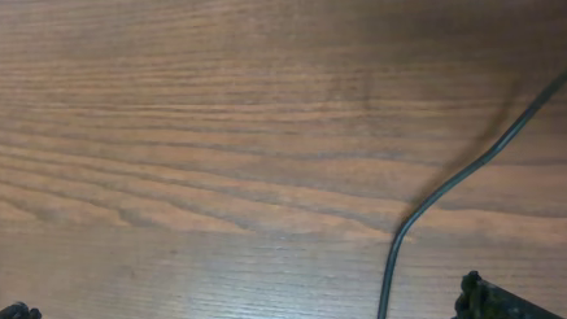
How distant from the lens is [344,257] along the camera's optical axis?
0.896ft

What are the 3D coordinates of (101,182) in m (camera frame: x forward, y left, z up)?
(0.314, 0.142, -0.018)

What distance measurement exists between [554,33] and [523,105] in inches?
1.81

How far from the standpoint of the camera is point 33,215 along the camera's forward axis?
32.2 cm

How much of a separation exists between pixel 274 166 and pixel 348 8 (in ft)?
0.39

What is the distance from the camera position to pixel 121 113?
0.32 meters

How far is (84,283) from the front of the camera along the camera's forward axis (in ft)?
1.00

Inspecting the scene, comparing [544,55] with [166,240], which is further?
[166,240]

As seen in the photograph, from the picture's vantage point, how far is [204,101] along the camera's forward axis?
30.6cm

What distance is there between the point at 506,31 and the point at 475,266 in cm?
14.2

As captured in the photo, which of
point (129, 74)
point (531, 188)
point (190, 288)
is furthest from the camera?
point (129, 74)

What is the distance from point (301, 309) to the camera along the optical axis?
274 mm

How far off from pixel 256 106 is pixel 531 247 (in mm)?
187

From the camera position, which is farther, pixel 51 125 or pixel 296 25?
pixel 51 125

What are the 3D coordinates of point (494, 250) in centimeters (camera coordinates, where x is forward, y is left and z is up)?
(25.9, -12.1, -5.3)

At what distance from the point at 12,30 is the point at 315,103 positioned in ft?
0.92

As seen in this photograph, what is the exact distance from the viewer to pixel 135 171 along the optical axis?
30.9 centimetres

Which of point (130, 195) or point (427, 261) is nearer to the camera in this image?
point (427, 261)

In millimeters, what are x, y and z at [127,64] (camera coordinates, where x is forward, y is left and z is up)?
(323, 123, 76)

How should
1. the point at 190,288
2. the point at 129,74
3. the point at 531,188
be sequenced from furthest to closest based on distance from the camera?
the point at 129,74, the point at 190,288, the point at 531,188

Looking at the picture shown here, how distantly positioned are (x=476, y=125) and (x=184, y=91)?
196 mm

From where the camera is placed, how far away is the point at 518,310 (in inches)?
3.21

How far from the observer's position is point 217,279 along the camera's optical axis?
287 mm
